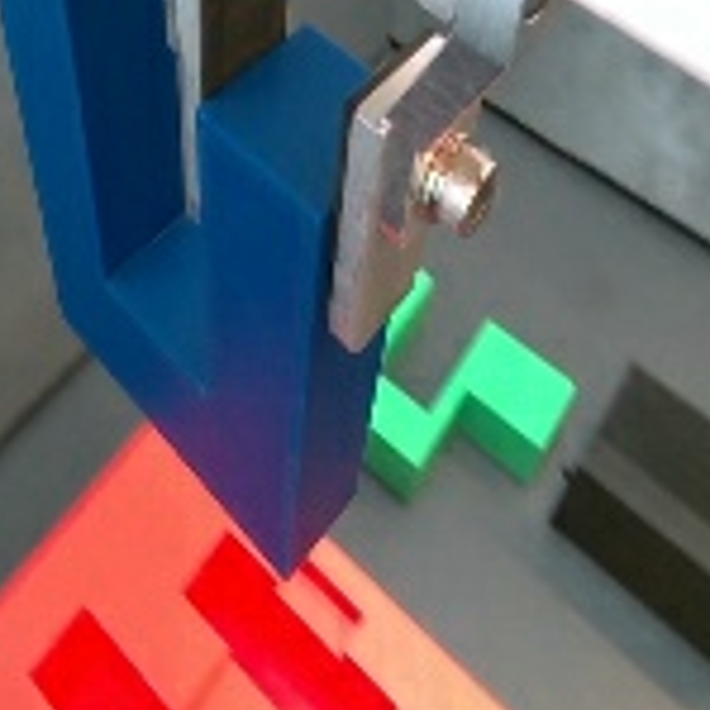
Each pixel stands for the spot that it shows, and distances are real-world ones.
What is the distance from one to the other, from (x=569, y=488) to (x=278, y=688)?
7.11 inches

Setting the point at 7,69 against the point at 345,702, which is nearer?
the point at 345,702

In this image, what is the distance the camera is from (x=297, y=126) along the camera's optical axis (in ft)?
0.459

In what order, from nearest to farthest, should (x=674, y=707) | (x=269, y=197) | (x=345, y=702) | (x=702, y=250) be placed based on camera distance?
(x=269, y=197)
(x=345, y=702)
(x=674, y=707)
(x=702, y=250)

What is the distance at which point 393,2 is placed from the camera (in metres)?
0.666

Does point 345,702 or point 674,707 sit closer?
point 345,702

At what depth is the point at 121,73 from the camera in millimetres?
176

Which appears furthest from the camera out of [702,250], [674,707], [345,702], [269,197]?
[702,250]

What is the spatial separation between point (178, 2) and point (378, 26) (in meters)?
0.548

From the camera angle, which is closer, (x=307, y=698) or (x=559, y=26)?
(x=307, y=698)

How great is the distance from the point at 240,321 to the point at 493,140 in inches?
19.59

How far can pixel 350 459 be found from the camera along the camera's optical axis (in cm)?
19.9

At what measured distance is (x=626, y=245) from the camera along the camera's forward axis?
1.905 feet

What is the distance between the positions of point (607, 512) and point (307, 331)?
12.46 inches

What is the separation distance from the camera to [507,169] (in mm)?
610

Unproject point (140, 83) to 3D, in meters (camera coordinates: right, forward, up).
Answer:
(-0.054, 0.183, 0.051)

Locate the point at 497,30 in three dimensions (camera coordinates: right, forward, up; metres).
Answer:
(0.019, 0.108, 0.034)

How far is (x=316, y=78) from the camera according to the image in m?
0.148

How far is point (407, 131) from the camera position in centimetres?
11.6

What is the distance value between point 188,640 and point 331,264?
0.237 metres

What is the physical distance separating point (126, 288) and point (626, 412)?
35.8 centimetres

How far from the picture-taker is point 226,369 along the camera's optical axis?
0.572 ft

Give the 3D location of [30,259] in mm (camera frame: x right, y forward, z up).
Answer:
(-200, 440, 45)
